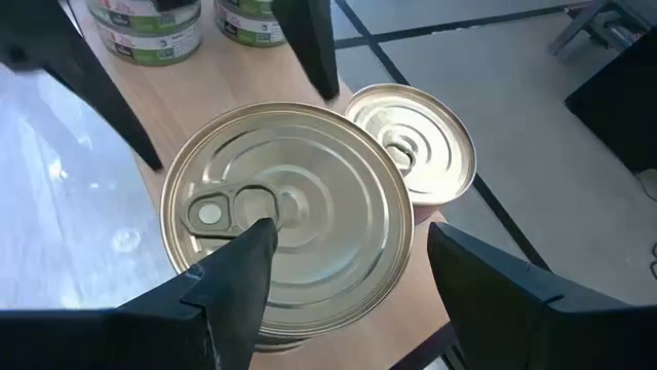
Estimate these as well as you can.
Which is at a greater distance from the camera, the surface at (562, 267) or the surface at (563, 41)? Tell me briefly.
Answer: It's the surface at (563, 41).
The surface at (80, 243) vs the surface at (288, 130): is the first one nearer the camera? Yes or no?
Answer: No
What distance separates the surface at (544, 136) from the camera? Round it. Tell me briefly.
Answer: It's 1.7 meters away.
